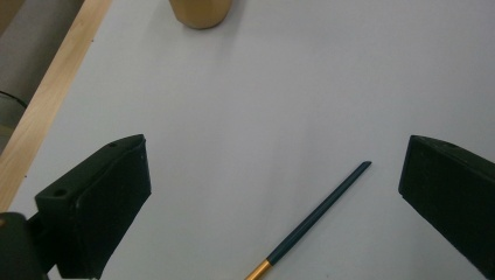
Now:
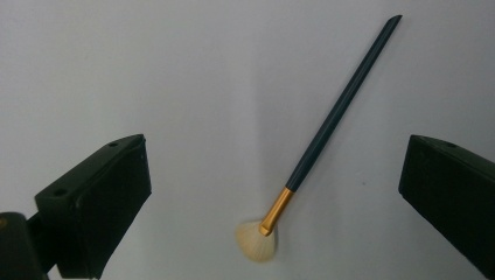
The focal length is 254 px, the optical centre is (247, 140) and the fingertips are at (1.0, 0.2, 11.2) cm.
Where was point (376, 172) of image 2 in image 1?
[338, 269]
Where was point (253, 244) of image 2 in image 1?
out of view
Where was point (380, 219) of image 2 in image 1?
out of view
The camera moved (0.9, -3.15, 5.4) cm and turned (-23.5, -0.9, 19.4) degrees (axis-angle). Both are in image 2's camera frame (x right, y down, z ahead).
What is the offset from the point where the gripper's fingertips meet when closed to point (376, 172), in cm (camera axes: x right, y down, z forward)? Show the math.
Match in image 1: (338, 269)
Lens distortion: small
With the camera's turn undone = (338, 269) rotated by (23.5, 0.9, -19.4) degrees = (353, 124)
Parallax in y = 124 - 172 = -48 px
Pixels from centre = 124 - 140 = -16 px
Depth = (focal length · move down - pixels from centre · move ahead) / parallax = (254 · (-3.15) - (-16) · 5.4) / (-48) = (-800.1 - (-86.4)) / (-48) = -713.7 / (-48) = 14.9 cm
Right of the camera = (x - centre x) · depth / focal length = (376 - 247) · 14.9 / 254 = 7.6 cm
Down from the camera = (y - centre y) · depth / focal length = (172 - 140) · 14.9 / 254 = 1.9 cm
Offset = (right, down, depth) - fingertips = (7.6, 1.9, 14.9) - (1.0, 0.2, 11.2) = (6.6, 1.7, 3.7) cm
Between the fingers? no
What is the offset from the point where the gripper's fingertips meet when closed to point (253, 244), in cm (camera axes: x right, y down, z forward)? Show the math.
Match in image 1: out of view, so can't triangulate
Depth ≈ 17.2 cm
Right of the camera = (x - centre x) · depth / focal length = (253 - 247) · 17.2 / 254 = 0.4 cm
Down from the camera = (y - centre y) · depth / focal length = (244 - 140) · 17.2 / 254 = 7.0 cm
Offset = (right, down, depth) - fingertips = (0.4, 7.0, 17.2) - (1.0, 0.2, 11.2) = (-0.6, 6.8, 6.0) cm
Between the fingers? no
